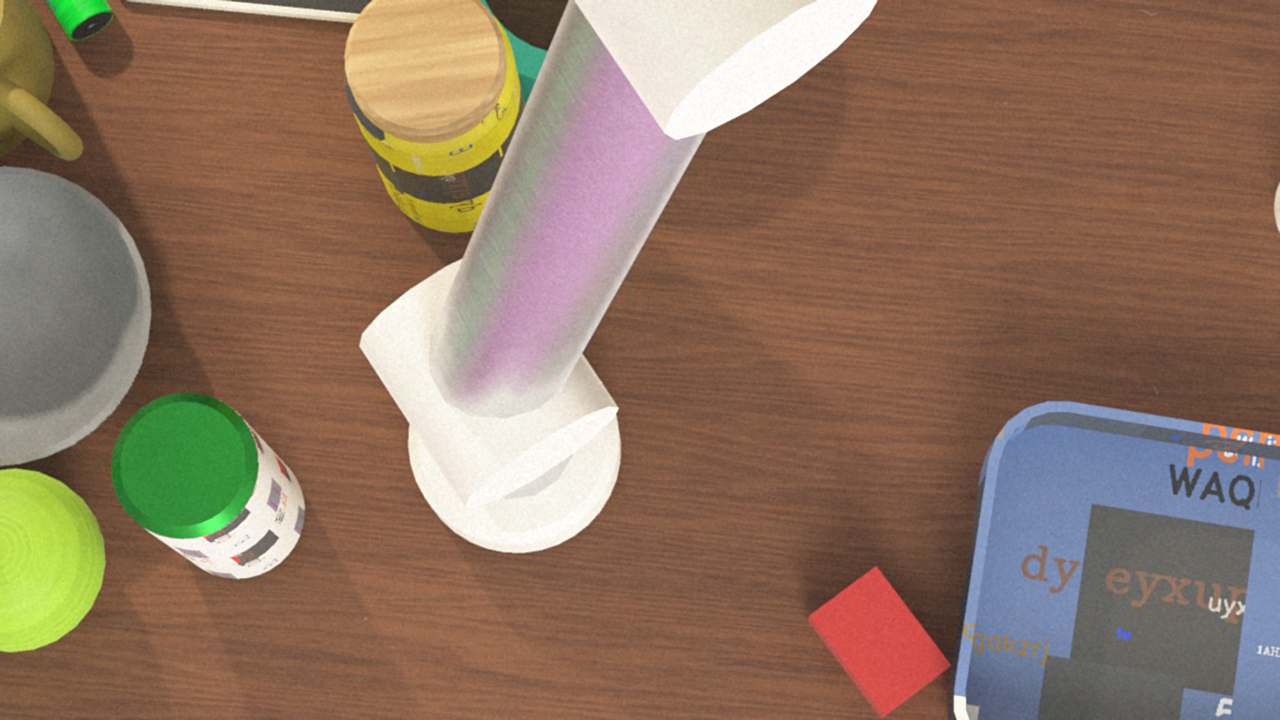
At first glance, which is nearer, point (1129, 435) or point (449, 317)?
point (449, 317)

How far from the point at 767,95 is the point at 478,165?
0.383m

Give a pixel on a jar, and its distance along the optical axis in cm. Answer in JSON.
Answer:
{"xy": [434, 104], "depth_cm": 107.4}

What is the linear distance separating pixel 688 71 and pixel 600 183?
0.113 meters

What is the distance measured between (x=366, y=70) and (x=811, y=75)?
0.747 ft

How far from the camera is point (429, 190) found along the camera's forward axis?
1146mm

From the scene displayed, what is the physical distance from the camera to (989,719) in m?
1.176

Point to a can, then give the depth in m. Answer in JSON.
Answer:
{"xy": [207, 485], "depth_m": 1.067}

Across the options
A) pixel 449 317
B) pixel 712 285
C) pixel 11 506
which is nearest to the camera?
pixel 449 317

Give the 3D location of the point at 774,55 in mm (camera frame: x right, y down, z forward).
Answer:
(32, -73, 720)

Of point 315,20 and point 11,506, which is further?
point 315,20

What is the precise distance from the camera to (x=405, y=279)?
3.992ft

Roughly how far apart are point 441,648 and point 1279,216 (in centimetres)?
37.8

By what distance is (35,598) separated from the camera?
1137 mm

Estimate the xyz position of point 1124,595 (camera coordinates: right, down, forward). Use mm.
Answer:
(191, 93, 1184)

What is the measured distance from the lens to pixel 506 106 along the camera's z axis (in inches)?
43.05

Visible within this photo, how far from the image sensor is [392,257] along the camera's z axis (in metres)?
1.219

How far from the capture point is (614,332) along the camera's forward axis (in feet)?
3.973

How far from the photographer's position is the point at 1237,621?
46.50 inches
